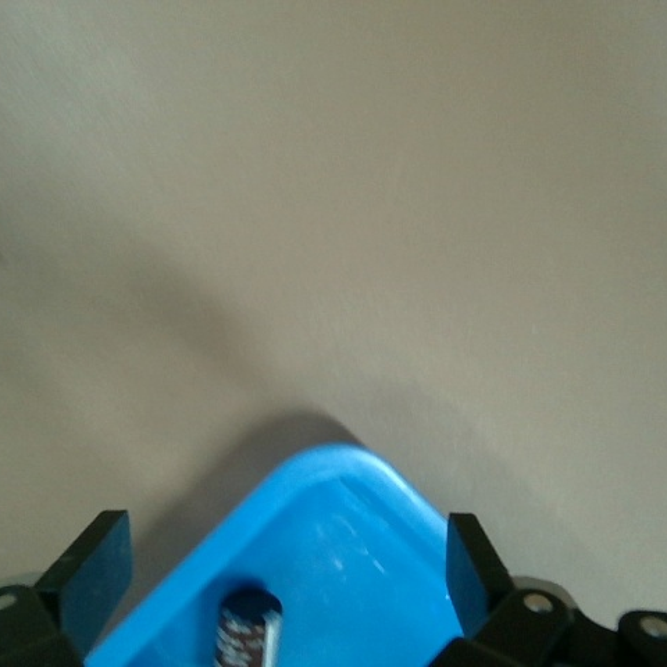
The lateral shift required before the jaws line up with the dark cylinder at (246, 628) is 2.2 cm left.
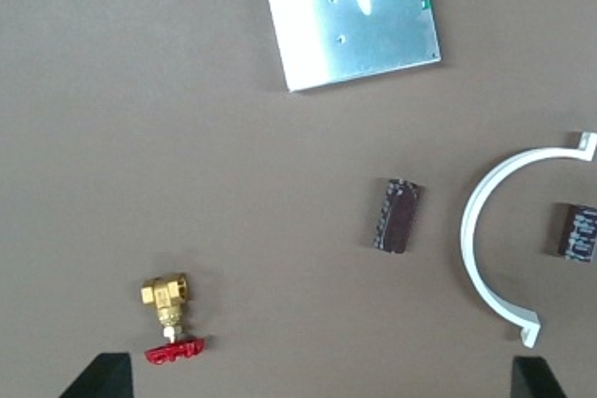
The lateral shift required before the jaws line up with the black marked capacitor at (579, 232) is 20.0 cm right.
